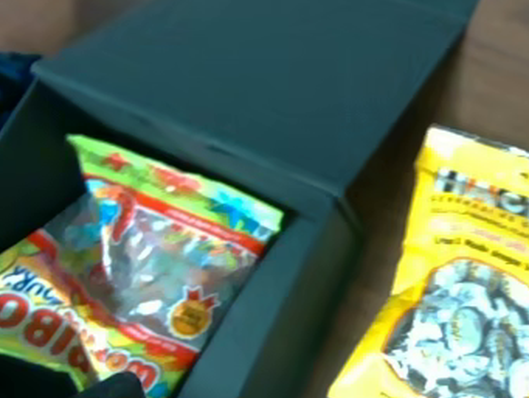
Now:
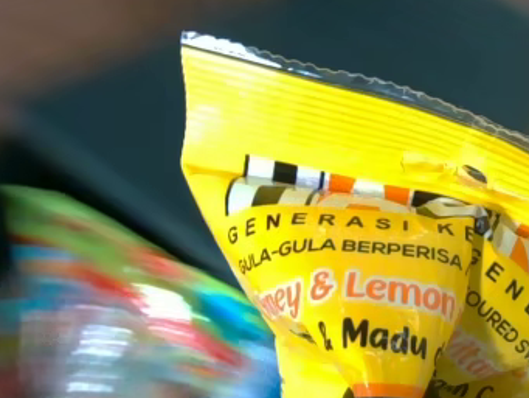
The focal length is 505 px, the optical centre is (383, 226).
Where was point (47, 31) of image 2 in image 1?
[29, 39]
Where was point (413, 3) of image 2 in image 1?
out of view
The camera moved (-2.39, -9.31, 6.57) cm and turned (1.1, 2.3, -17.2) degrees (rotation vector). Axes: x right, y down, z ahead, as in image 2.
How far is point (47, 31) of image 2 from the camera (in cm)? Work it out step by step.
Same point in image 1: (29, 39)
Lens distortion: small
With the camera's turn undone = (29, 39) rotated by (-1.1, -2.3, 17.2) degrees = (74, -56)
Shift in y = -56 - 31 = -87 px
Pixels from centre = -56 - 226 = -282 px
Depth = (focal length * move down - pixels from centre * move ahead) / shift = (505 * (-9.31) - (-282) * 6.57) / (-87) = (-4701.55 - (-1852.74)) / (-87) = -2848.81 / (-87) = 32.7 cm
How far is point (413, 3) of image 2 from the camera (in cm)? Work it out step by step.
Same point in image 1: out of view, so can't triangulate
Estimated depth ~ 32.4 cm
